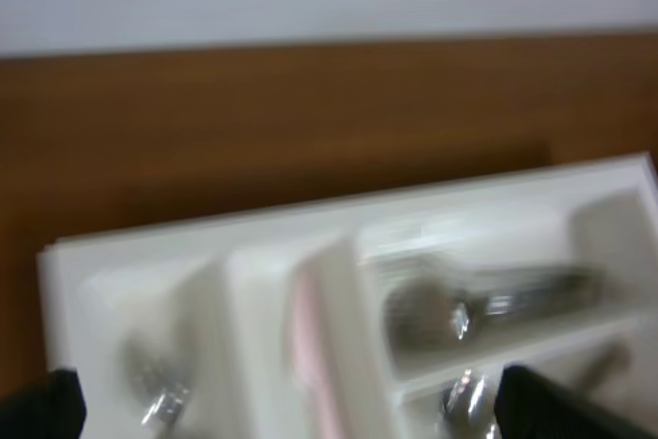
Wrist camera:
Q: Right or left: which way to slide the gripper toward the utensil at column 436, row 314?
1) left 2) right
A: 2
Q: How far must the end effector move forward until its tips are level with the utensil at column 436, row 314?
1) 192 millimetres 2) 318 millimetres
A: 1
